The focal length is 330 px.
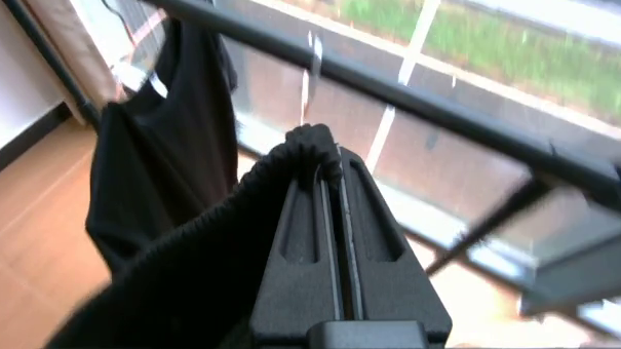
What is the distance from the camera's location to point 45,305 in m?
1.22

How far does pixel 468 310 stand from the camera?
1.24 m

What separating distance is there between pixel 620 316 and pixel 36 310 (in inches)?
81.94

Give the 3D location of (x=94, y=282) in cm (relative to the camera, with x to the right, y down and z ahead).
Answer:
(-85.2, 42.9, 126.8)

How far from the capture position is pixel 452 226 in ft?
4.46

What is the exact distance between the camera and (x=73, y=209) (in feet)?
4.61

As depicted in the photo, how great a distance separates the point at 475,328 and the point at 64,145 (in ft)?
6.51

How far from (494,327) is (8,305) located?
183.5 centimetres

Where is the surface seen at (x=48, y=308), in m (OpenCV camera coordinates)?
(-1.002, 0.513, 1.218)

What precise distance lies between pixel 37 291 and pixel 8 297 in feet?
0.34

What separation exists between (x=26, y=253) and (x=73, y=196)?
11.04 inches

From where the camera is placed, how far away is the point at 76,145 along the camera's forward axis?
62.04 inches

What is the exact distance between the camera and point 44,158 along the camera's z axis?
5.022ft

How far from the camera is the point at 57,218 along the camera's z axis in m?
1.39

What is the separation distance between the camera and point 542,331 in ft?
3.94

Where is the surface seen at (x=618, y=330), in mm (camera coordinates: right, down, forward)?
(1019, 514, 1099)

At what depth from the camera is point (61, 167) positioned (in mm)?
1511
